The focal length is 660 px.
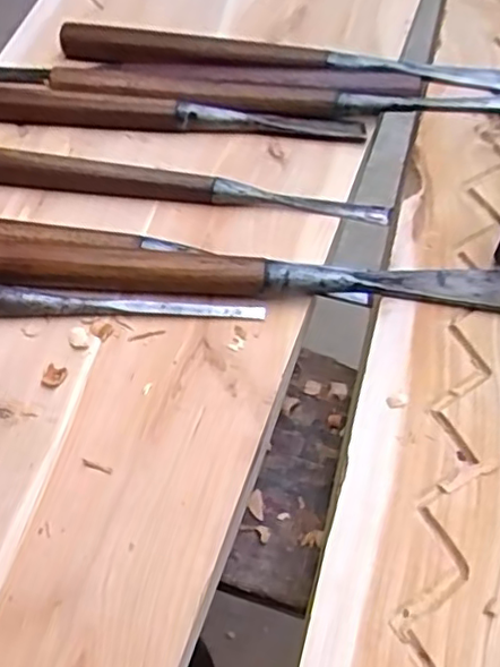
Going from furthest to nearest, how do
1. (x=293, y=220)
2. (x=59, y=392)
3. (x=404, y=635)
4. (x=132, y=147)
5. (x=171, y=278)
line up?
(x=132, y=147), (x=293, y=220), (x=171, y=278), (x=59, y=392), (x=404, y=635)

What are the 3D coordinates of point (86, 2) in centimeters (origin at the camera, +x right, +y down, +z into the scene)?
(-11.5, -22.1, 49.2)

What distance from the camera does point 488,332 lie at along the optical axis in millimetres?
295

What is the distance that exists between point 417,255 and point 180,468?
14.9cm

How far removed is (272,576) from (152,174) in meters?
0.205

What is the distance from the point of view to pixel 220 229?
35.7 centimetres

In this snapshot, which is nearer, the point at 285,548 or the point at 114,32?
the point at 285,548

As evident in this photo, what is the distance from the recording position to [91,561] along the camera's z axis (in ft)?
0.733

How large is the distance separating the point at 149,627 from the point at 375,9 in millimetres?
421

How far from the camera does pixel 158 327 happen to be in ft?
0.974

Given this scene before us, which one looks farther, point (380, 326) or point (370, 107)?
point (370, 107)

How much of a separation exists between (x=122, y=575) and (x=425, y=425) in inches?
5.07

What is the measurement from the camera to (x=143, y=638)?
206 millimetres

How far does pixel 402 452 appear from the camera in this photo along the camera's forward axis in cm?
25.5

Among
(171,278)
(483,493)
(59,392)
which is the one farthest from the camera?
(171,278)

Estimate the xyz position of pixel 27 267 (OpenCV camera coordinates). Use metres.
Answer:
(-0.101, -0.028, 0.299)

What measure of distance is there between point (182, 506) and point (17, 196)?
202 millimetres

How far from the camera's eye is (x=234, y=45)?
1.376 feet

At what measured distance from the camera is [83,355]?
0.286 meters

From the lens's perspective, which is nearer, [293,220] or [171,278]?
[171,278]

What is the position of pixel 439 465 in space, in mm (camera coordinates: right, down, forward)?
(69, 51, 252)

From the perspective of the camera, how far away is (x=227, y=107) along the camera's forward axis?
1.276 feet

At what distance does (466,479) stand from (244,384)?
3.67 inches
